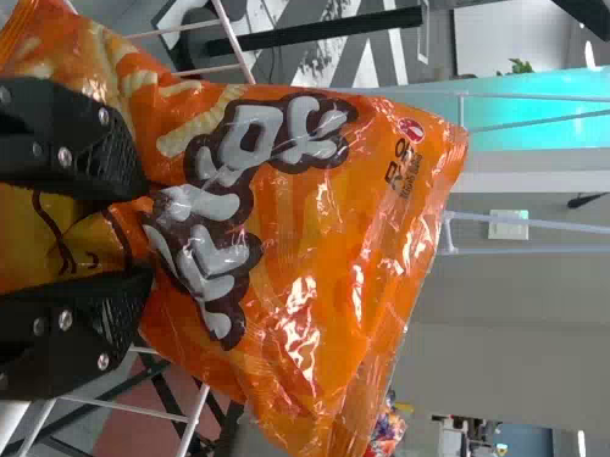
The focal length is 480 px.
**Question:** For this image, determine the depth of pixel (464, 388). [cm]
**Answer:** 165 centimeters.

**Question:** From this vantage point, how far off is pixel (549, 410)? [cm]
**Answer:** 161 centimeters.

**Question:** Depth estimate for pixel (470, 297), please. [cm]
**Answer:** 140 centimeters.

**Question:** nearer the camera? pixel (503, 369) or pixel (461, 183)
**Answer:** Pixel (461, 183).

